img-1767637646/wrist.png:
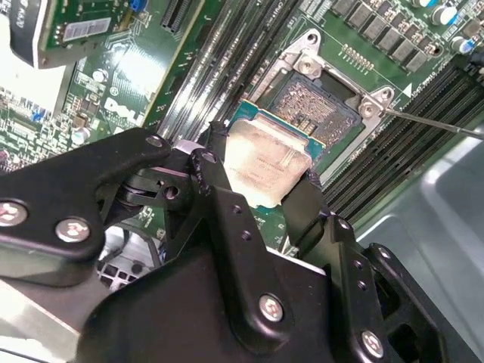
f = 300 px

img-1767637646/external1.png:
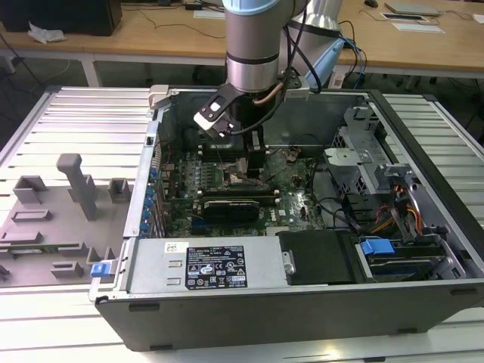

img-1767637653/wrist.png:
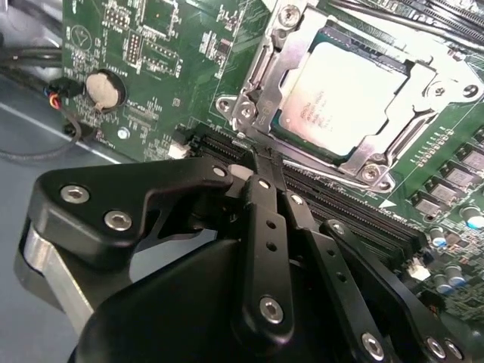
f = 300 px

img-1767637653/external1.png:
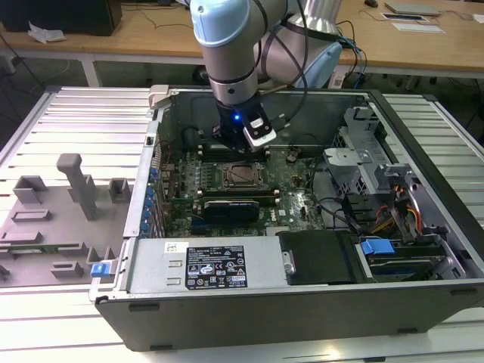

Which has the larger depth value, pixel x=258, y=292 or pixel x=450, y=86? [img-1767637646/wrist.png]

pixel x=450, y=86

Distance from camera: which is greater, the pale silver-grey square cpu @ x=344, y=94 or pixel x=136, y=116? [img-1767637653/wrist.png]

pixel x=136, y=116

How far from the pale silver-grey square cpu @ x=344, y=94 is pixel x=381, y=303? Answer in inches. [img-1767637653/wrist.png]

3.3

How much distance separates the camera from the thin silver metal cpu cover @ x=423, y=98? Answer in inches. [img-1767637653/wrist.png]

5.0

